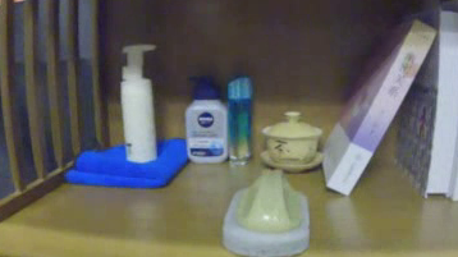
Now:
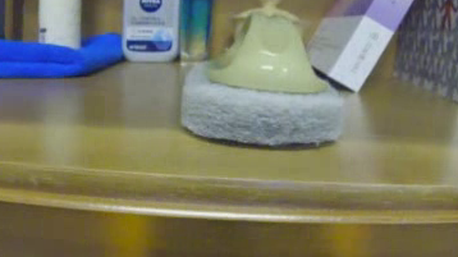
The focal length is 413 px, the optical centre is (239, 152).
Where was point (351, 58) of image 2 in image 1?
[342, 172]
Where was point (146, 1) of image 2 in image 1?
[202, 119]
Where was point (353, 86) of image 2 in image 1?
[345, 191]
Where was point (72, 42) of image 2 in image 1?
[151, 155]
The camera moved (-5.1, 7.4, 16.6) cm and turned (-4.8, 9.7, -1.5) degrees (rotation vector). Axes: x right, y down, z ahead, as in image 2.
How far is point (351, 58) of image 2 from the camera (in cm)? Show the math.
Match in image 1: (342, 172)
Lens distortion: too large to triangulate
Estimated depth ≈ 30.9 cm
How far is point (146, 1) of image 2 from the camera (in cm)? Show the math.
Match in image 1: (202, 119)
Lens distortion: too large to triangulate
Estimated depth ≈ 39.2 cm
